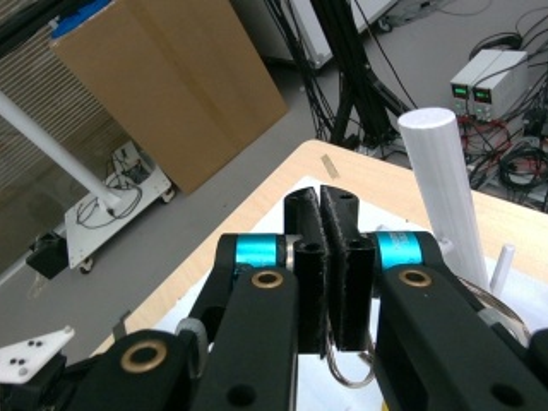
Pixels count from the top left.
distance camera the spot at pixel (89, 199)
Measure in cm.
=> The spot at pixel (89, 199) sits about 229 centimetres away.
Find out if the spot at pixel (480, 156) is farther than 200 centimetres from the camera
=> no
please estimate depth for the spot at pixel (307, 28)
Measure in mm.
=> I'd estimate 1908 millimetres.
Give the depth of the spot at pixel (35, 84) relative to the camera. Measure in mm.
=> Roughly 1882 millimetres from the viewpoint.
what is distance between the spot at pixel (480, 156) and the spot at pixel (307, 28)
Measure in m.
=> About 1.12 metres.
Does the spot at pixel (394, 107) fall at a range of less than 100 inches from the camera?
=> yes
